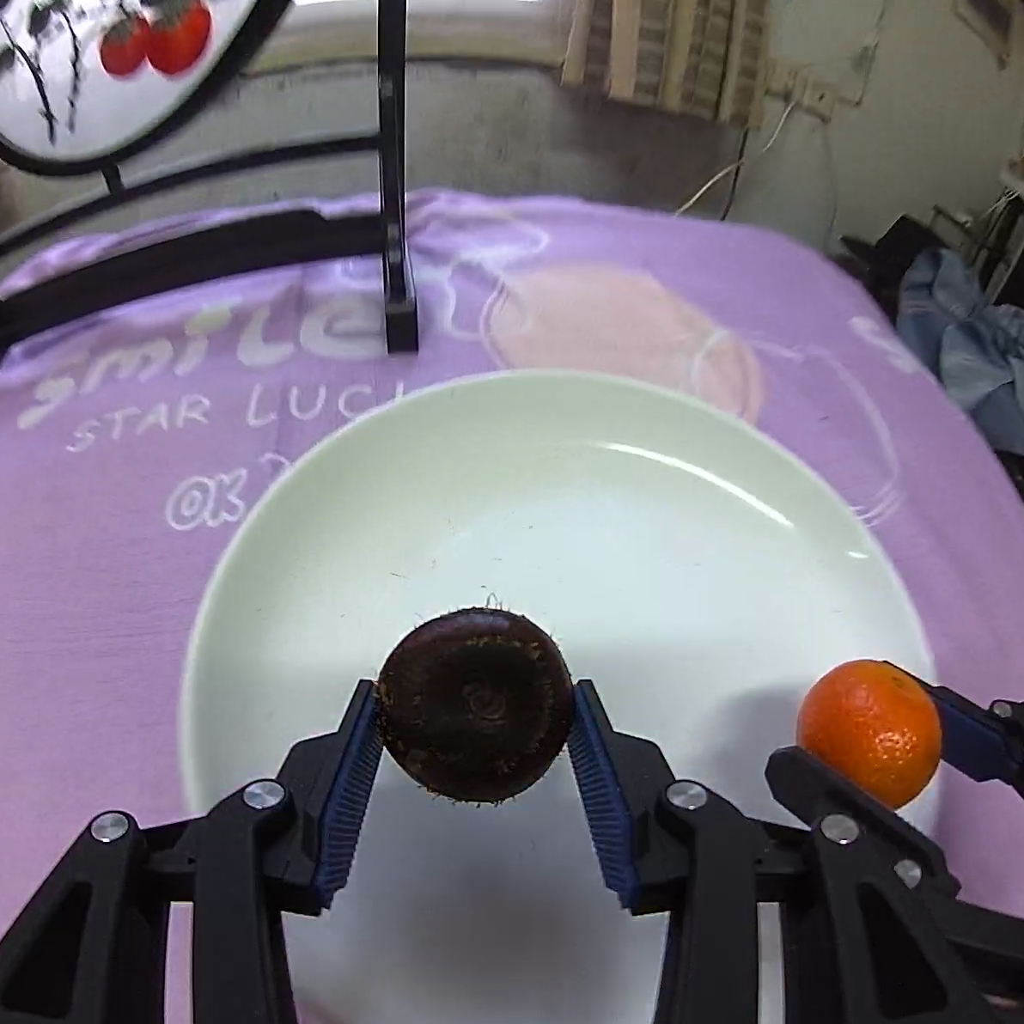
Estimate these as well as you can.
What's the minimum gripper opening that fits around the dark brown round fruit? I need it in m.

0.043 m

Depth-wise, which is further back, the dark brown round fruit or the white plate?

The white plate

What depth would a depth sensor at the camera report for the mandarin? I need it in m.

0.095 m

